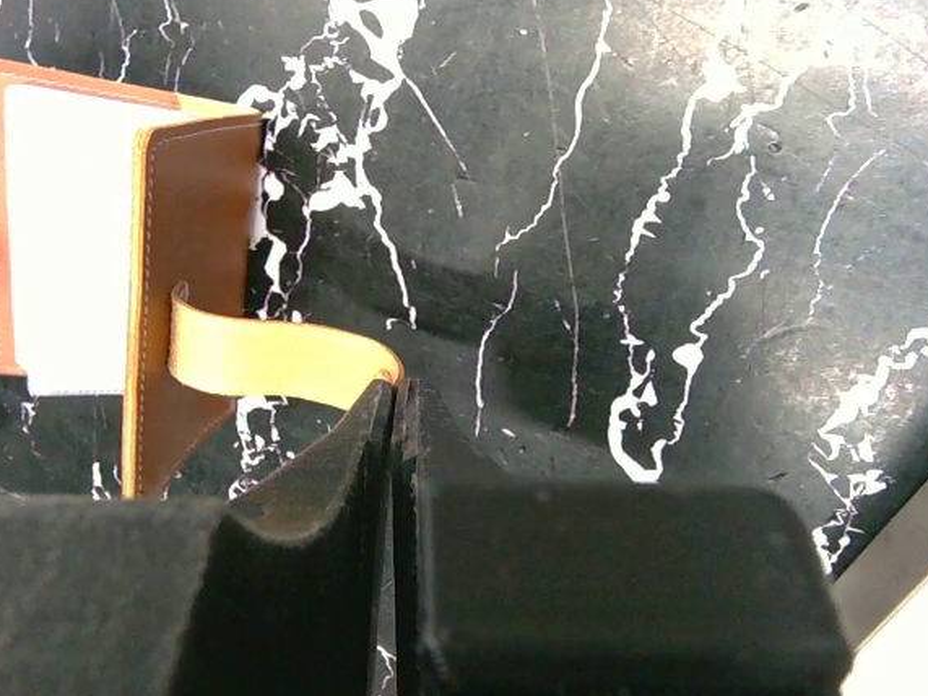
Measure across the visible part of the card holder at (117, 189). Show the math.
Actual size ≈ 12.1 cm
Opposite edges: (22, 65), (224, 418)
Apparent size = √((224 − 22)² + (418 − 65)²) = 407 px
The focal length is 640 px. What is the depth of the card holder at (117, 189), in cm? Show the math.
Distance from the camera = focal length × actual size / apparent size = 640 × 12.1 / 407 = 19.0 cm
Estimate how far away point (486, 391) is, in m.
0.195
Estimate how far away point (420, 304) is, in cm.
19.6
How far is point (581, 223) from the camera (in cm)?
17.1
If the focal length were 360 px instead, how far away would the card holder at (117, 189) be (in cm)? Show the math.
Distance from the camera = focal length × actual size / apparent size = 360 × 12.1 / 407 = 10.7 cm
